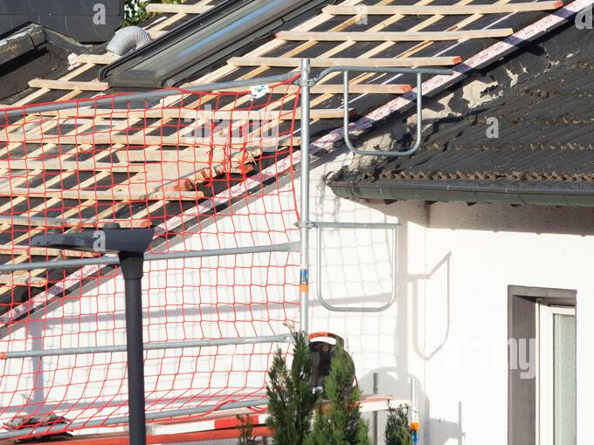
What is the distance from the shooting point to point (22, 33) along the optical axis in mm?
29441

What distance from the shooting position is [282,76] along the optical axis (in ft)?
74.1

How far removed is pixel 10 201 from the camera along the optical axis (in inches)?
870

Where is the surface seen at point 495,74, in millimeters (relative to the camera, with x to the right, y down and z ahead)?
(1258, -937, 22094)

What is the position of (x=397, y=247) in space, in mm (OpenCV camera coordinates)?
(600, 148, 20770)

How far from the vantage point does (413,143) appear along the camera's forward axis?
20.7m

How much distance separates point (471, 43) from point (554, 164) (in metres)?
3.30

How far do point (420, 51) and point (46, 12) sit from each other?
9.01 meters

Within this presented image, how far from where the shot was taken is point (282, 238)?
20.8m

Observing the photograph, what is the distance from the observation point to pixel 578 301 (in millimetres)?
19589

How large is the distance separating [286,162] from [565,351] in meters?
1.98

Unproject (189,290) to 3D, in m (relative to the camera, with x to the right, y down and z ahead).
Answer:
(-0.64, 0.40, 20.70)

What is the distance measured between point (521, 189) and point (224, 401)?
226cm

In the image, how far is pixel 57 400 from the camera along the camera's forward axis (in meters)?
20.2

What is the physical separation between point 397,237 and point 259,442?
2884mm

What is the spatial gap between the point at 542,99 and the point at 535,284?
1.90m

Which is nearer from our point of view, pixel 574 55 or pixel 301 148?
pixel 301 148

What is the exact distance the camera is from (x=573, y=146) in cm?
1959

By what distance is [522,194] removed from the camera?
18.7 meters
